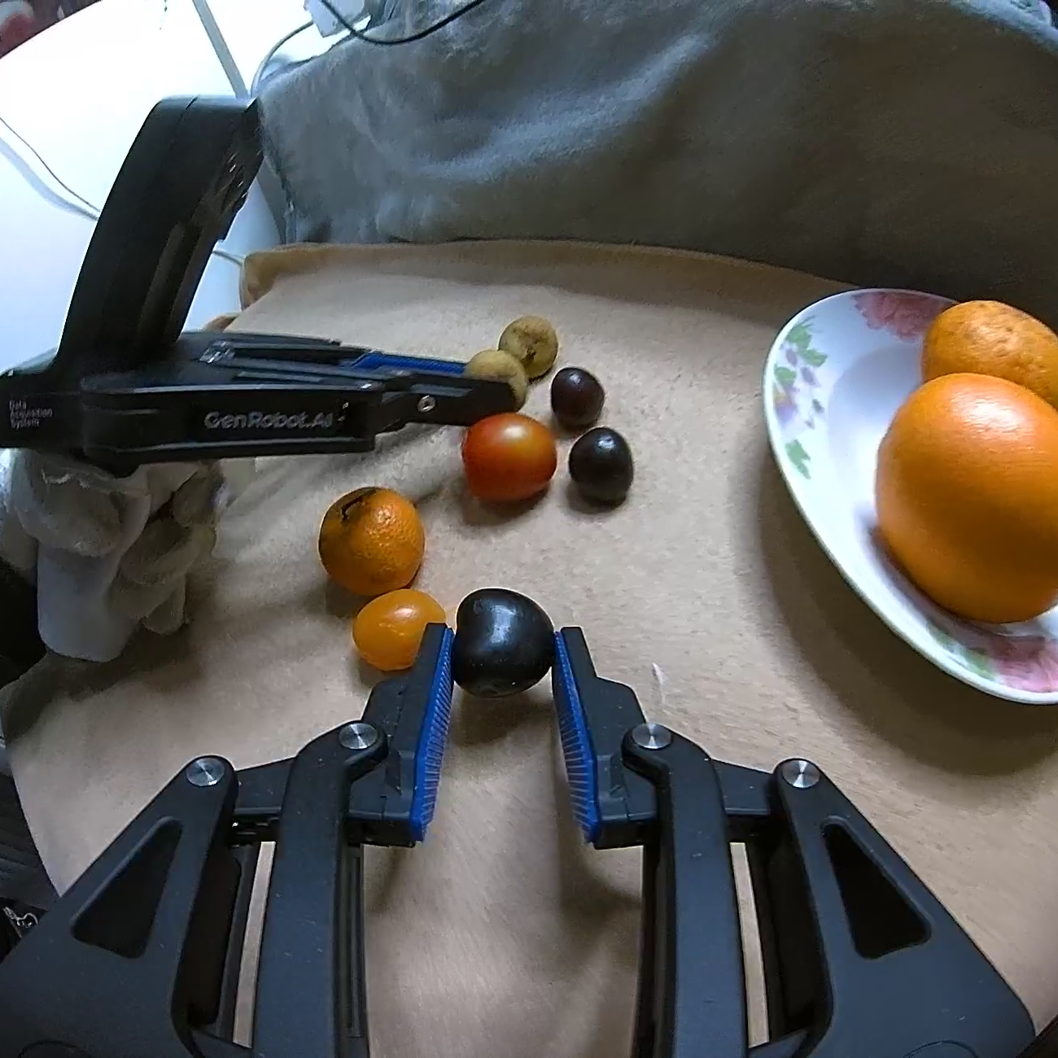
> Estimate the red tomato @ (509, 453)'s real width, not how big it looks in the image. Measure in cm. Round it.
3 cm.
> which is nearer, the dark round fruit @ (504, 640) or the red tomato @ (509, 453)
The dark round fruit.
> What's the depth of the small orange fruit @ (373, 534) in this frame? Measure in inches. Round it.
6 in.
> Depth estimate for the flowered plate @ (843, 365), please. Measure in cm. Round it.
15 cm.
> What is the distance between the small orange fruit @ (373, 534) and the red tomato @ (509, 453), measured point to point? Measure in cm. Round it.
5 cm.
